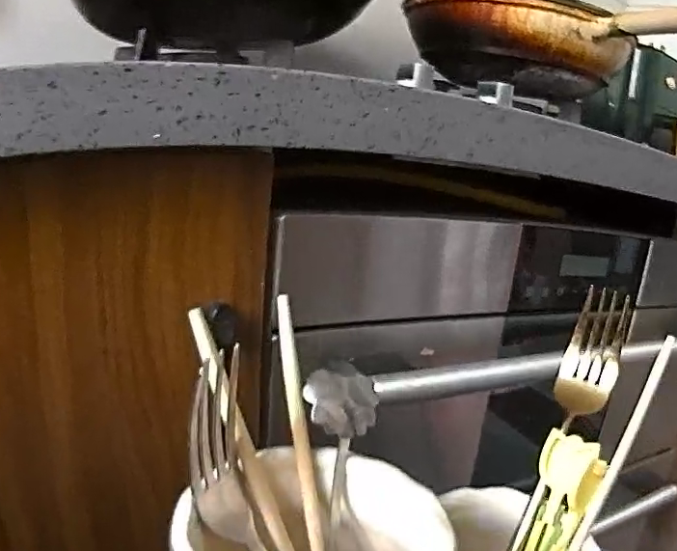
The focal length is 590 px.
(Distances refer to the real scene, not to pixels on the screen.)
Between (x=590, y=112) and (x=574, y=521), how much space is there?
3.377 feet

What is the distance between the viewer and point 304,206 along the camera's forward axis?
1.218ft

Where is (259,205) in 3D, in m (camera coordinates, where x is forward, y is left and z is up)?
(0.345, 0.046, 0.042)

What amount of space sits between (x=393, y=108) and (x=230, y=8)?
0.838ft

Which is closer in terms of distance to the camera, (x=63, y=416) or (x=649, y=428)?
(x=63, y=416)

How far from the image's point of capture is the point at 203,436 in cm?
17.0

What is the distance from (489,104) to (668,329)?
40.1cm

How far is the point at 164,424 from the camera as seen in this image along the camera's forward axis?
34.9 cm

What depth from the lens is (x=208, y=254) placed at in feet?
1.109

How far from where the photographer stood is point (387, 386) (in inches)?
14.55

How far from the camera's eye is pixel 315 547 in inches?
7.12

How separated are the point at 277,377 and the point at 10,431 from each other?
0.570 feet

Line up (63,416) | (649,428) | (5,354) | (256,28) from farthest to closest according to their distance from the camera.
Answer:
(649,428) → (256,28) → (63,416) → (5,354)

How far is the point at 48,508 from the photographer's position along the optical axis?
321 mm

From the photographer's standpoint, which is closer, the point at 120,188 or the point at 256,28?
the point at 120,188

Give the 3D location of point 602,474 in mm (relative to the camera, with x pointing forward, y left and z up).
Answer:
(215, -108, -77)

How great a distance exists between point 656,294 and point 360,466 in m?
0.503

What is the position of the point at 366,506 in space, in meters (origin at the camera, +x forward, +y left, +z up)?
(0.187, -0.009, -0.076)

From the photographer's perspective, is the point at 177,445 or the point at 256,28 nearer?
the point at 177,445

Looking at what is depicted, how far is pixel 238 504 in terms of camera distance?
0.587ft

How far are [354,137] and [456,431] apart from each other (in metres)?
0.269

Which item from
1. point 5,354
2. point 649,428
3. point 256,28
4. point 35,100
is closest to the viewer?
point 35,100

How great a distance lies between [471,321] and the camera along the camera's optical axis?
448 mm
